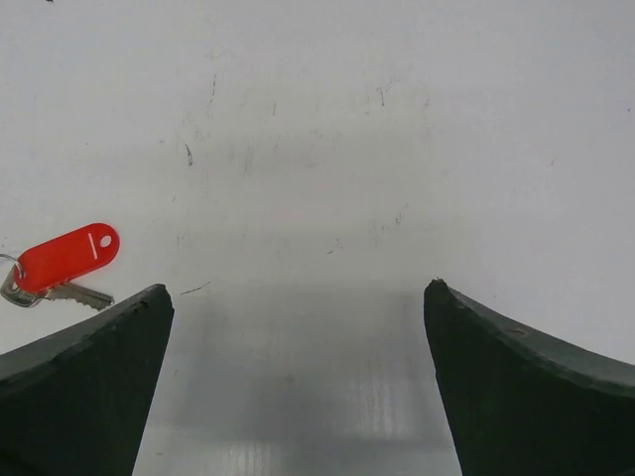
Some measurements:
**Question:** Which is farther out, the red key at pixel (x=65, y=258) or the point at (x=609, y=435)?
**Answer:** the red key at pixel (x=65, y=258)

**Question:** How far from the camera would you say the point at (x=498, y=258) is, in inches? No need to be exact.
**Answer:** Its depth is about 7 inches.

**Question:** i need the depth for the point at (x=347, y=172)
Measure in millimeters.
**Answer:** Looks like 204 millimeters.

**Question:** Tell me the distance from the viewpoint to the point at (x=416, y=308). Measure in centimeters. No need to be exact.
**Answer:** Approximately 18 centimeters.

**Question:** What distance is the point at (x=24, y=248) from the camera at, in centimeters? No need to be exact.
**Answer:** Approximately 19 centimeters.

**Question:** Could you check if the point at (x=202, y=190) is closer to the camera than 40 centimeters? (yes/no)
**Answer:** Yes

